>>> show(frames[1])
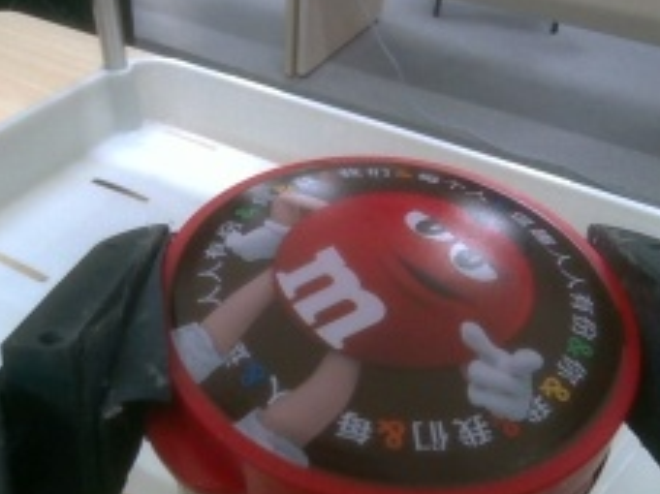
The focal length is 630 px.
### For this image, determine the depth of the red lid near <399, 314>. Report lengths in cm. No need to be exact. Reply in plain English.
Estimated at 8 cm.

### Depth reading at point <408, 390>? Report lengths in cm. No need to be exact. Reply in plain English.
The depth is 7 cm.

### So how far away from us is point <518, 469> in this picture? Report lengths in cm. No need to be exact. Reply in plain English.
It's about 7 cm away.

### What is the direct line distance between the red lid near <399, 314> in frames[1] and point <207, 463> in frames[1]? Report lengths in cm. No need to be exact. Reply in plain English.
Best guess: 3 cm.

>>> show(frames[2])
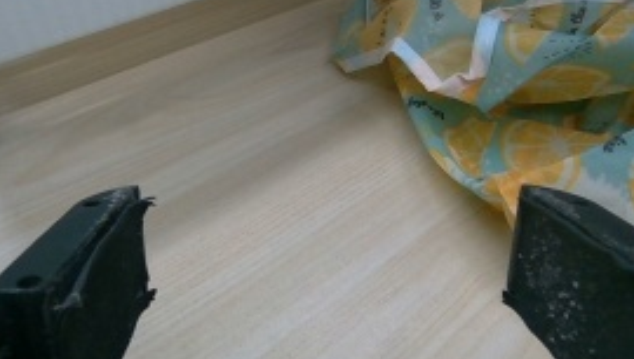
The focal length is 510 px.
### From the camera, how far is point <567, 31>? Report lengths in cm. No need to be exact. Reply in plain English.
Estimated at 20 cm.

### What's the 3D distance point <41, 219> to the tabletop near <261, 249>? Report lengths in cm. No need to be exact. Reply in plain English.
About 9 cm apart.

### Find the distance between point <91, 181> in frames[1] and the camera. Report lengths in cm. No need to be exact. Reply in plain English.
It's about 31 cm away.

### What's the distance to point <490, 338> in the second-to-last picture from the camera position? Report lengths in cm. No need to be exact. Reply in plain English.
Depth: 8 cm.

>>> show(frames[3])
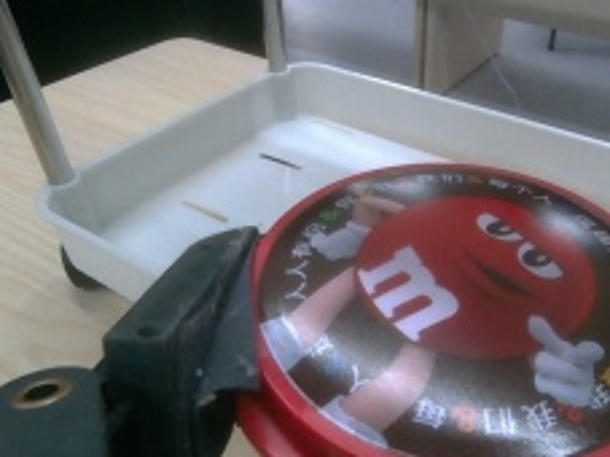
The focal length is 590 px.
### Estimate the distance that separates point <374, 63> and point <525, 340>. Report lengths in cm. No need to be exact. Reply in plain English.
Around 220 cm.

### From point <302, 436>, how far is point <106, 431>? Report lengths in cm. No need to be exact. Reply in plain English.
About 2 cm, straight-line.

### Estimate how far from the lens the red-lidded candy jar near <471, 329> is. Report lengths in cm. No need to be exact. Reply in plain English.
I'd estimate 7 cm.

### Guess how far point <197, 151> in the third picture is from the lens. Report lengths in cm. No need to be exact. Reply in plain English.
I'd say 37 cm.

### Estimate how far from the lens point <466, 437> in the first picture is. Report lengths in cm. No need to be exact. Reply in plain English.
It's about 7 cm away.

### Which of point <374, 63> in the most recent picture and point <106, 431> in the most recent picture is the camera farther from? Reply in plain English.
That's point <374, 63> in the most recent picture.

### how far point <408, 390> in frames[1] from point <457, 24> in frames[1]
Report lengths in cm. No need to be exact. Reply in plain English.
Roughly 234 cm in a straight line.

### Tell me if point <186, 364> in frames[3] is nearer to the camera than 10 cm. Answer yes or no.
Yes

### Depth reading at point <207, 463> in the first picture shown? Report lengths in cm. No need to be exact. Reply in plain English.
About 7 cm.

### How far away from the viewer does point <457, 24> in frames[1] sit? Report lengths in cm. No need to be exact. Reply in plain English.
223 cm from the camera.

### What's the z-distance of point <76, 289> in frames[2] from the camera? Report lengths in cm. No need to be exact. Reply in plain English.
It's 7 cm away.

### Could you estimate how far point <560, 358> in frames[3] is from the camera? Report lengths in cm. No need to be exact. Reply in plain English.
I'd estimate 7 cm.

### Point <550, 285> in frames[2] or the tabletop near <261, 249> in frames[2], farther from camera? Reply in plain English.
The tabletop near <261, 249> in frames[2], I'd say.

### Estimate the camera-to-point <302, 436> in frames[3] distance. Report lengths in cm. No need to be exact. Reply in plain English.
Depth: 7 cm.

